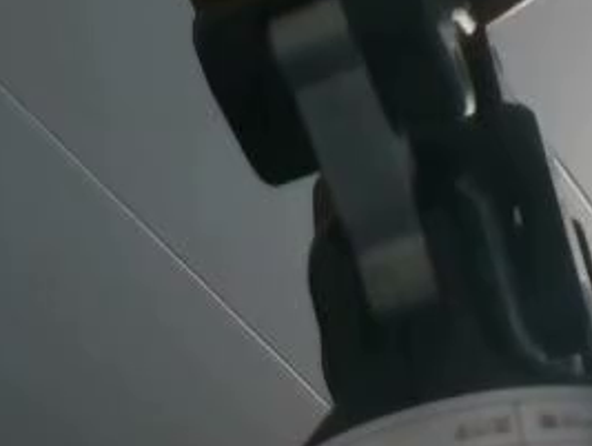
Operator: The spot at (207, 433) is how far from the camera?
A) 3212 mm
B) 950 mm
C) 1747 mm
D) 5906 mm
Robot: C) 1747 mm
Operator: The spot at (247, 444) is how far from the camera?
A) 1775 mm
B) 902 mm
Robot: A) 1775 mm
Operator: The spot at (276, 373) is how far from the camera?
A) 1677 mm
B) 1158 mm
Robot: A) 1677 mm
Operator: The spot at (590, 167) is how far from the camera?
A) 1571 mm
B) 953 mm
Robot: A) 1571 mm
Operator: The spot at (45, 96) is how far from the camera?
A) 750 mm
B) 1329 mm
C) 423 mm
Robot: B) 1329 mm
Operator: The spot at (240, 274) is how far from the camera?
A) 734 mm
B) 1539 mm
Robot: B) 1539 mm
